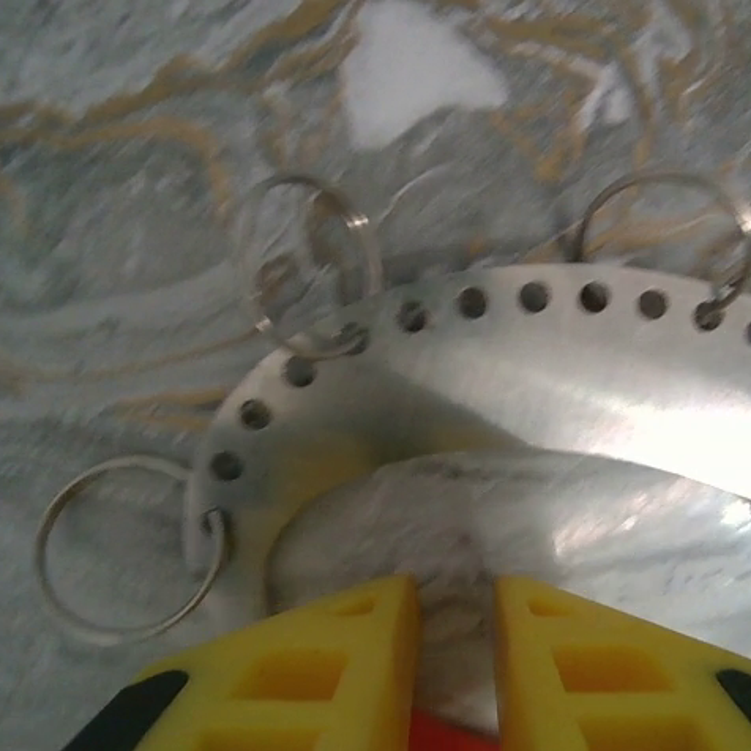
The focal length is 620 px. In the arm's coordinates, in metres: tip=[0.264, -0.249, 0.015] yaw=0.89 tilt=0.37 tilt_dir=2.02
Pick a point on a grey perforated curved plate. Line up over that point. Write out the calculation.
Grey perforated curved plate: at (619, 382)
Spot straight below the gripper: (447, 608)
Error right in the image ~ 0.025 m
Error up in the image ~ 0.034 m
Image right, in the arm's axes = (cos(yaw), sin(yaw)) = (cos(0.89), sin(0.89)) = (0.629, 0.777)
Image up, in the arm's axes = (-sin(yaw), cos(yaw)) = (-0.777, 0.629)
Move = error right * image right + error up * image up = 0.025 * (0.629, 0.777) + 0.034 * (-0.777, 0.629) = (-0.011, 0.041) m
Goal = tip + move = (0.264, -0.249) + (-0.011, 0.041) = (0.253, -0.208) m
Distance to move = sqrt((-0.011)**2 + 0.041**2) = 0.042 m
Already lined up (within 0.02 m)? 0.042 >= 0.02, so no
